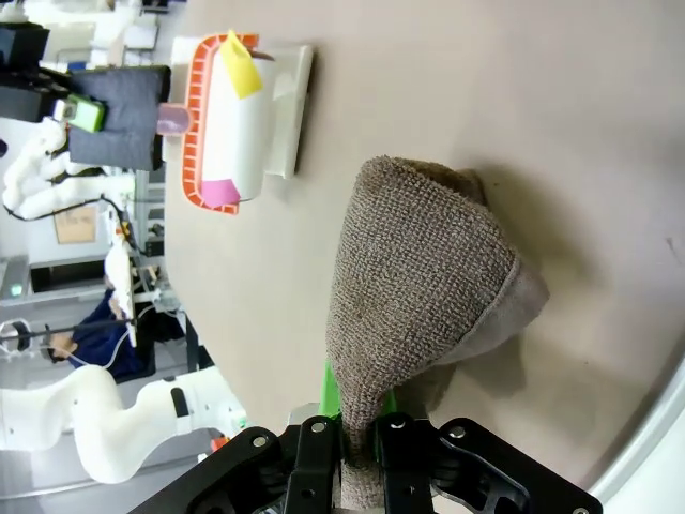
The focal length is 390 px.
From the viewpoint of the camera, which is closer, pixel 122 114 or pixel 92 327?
pixel 122 114

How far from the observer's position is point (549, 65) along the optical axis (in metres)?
0.142

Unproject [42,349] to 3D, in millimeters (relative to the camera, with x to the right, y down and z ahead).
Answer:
(-1882, 530, 1903)

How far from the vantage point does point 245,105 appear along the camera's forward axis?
0.243 meters

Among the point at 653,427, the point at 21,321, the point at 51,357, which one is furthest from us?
the point at 51,357

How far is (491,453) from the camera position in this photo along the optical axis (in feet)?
0.275

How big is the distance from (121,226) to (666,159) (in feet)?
7.314

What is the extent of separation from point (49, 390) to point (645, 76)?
834mm

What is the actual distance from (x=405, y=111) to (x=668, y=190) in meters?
0.150

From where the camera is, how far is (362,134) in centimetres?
24.6

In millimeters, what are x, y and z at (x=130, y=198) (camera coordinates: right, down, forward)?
(-1079, -337, 1773)

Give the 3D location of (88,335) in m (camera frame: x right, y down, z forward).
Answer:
(-1.634, 0.454, 2.125)

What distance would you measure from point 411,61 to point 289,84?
106mm

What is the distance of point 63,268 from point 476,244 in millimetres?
6023

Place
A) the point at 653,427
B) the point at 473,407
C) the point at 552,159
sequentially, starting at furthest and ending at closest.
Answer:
the point at 473,407 → the point at 552,159 → the point at 653,427

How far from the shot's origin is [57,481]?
224.1cm

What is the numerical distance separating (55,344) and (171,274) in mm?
2020

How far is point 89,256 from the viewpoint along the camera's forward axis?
189.00 inches

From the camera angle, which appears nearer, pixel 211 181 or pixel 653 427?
pixel 653 427

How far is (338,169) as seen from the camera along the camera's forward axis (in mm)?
270

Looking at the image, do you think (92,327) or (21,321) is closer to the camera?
(21,321)

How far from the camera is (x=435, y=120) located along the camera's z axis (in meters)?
0.199

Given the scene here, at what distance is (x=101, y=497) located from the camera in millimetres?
2479
